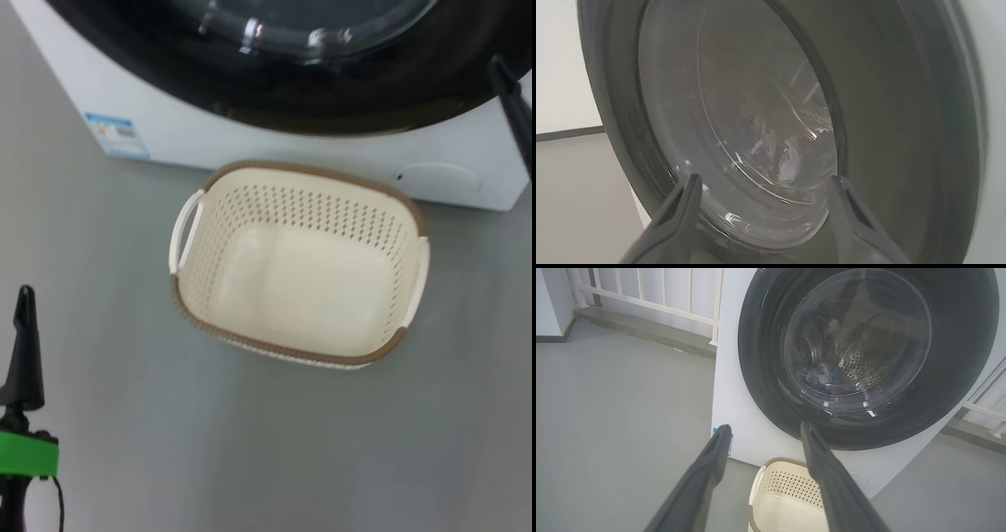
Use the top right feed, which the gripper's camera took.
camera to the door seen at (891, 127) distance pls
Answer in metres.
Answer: about 0.187 metres
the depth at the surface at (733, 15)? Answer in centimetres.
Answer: about 29.8 centimetres
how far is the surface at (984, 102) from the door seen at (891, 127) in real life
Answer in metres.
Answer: about 0.050 metres
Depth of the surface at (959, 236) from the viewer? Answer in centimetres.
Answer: about 18.6 centimetres
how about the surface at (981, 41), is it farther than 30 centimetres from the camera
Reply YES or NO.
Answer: NO
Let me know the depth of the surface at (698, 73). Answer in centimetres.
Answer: about 38.4 centimetres
